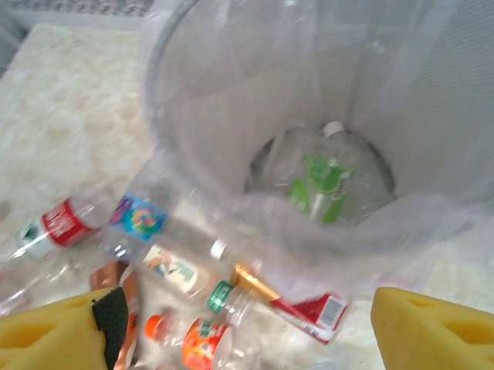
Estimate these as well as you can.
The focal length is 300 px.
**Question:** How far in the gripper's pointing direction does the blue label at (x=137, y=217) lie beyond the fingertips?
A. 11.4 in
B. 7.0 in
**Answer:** A. 11.4 in

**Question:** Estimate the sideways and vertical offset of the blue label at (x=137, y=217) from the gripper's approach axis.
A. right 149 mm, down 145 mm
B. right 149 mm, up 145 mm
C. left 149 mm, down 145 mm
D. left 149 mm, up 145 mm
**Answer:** C. left 149 mm, down 145 mm

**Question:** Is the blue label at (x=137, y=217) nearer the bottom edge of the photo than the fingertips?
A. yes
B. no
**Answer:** B. no

